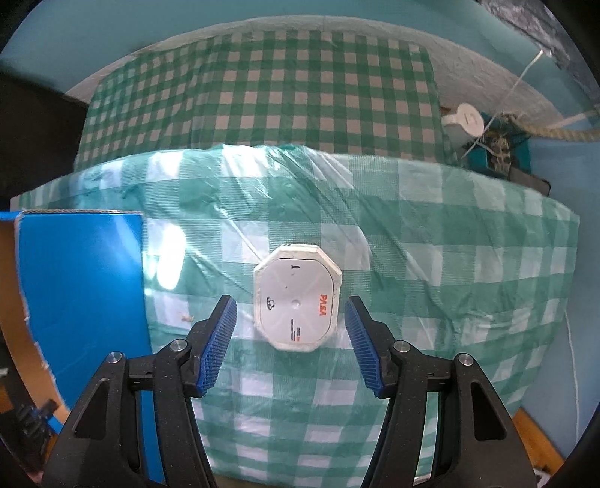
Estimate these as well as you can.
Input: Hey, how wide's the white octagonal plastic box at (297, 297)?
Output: My estimate is 0.051 meters.
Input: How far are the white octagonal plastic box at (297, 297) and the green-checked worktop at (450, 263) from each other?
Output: roughly 0.114 meters
